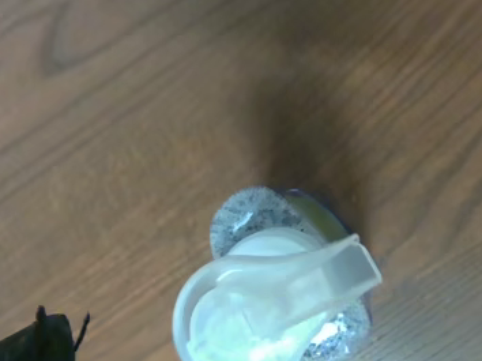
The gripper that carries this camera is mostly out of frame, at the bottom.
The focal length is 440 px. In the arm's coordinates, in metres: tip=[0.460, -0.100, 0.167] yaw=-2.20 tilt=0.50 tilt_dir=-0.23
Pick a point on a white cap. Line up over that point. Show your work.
White cap: pixel (233, 303)
Going straight down, the gripper lands at: (293, 335)
Gap right in the image ≈ -0.016 m
Gap up in the image ≈ 0.007 m
Image right, in the arm's axes = (cos(yaw), sin(yaw)) = (cos(-2.20), sin(-2.20)) = (-0.589, -0.808)
Image up, in the arm's axes = (-sin(yaw), cos(yaw)) = (0.808, -0.589)
Move = gap right × image right + gap up × image up = -0.016 × (-0.589, -0.808) + 0.007 × (0.808, -0.589) = (0.015, 0.009) m
Target = tip + move = (0.460, -0.100) + (0.015, 0.009) = (0.475, -0.091) m
Distance to move = √(0.015² + 0.009²) = 0.017 m
Lined up already (within 0.02 m)? 0.017 < 0.02, so yes
